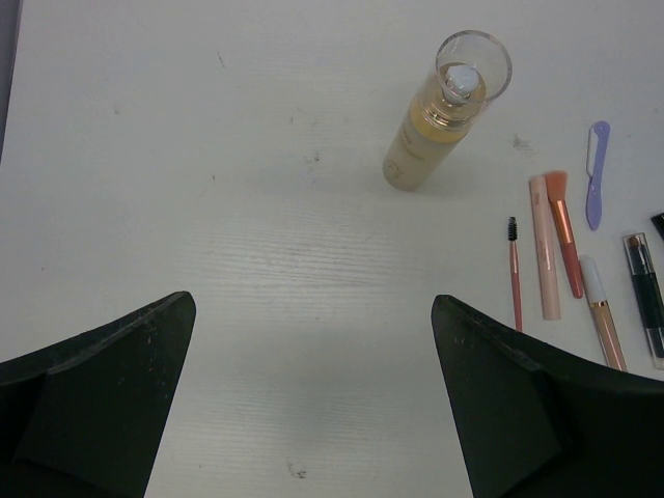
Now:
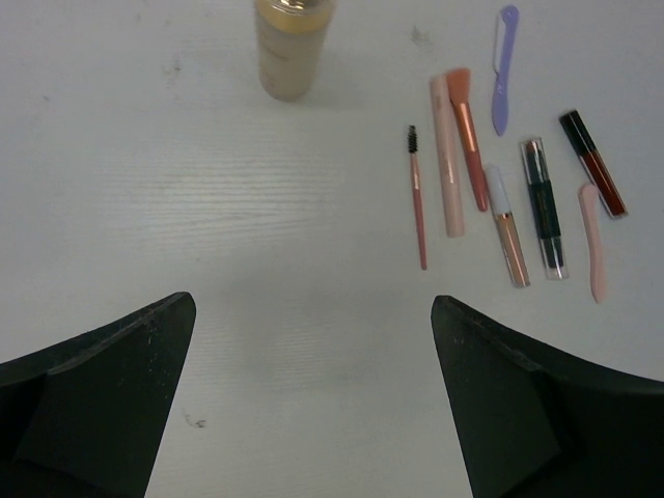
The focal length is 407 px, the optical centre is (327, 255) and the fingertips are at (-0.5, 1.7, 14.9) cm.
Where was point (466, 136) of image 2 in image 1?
[562, 229]
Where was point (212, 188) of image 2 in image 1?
[335, 258]
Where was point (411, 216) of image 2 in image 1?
[509, 297]
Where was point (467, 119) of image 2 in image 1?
[563, 215]
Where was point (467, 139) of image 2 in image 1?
[563, 232]
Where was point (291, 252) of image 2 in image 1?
[397, 320]
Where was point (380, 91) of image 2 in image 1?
[484, 187]
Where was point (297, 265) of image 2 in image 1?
[402, 332]
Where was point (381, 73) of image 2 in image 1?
[486, 171]
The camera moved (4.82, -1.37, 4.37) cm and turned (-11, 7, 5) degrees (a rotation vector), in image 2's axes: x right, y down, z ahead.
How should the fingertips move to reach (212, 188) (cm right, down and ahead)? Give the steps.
Same point in image 1: (335, 258)
Lens distortion: small
With the camera's turn undone = (335, 258) rotated by (11, -7, -5) degrees = (282, 180)
Parallax in x = 282 - 212 = 70 px
Pixels from centre = 282 - 327 = -45 px
Depth = (focal length · move right - pixels from centre · move ahead) / parallax = (407 · 4.82 - (-45) · 4.37) / 70 = (1961.74 - (-196.65)) / 70 = 2158.39 / 70 = 30.8 cm
Right of the camera = (x - centre x) · depth / focal length = (212 - 327) · 30.8 / 407 = -8.7 cm
Down from the camera = (y - centre y) · depth / focal length = (188 - 255) · 30.8 / 407 = -5.1 cm
Offset = (right, down, depth) - fingertips = (-8.7, -5.1, 30.8) - (-0.5, 1.7, 14.9) = (-8.2, -6.8, 15.9) cm
If I closed now, would that point be between the fingertips? no
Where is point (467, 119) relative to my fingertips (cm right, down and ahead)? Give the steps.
Same point in image 1: (563, 215)
Lens distortion: small, but the point shifts too little to triangulate reliably
Depth by eye ≈ 32.5 cm
Right of the camera = (x - centre x) · depth / focal length = (467 - 327) · 32.5 / 407 = 11.2 cm
Down from the camera = (y - centre y) · depth / focal length = (119 - 255) · 32.5 / 407 = -10.9 cm
Offset = (right, down, depth) - fingertips = (11.2, -10.9, 32.5) - (-0.5, 1.7, 14.9) = (11.7, -12.6, 17.6) cm
If I closed now, would that point be between the fingertips? no
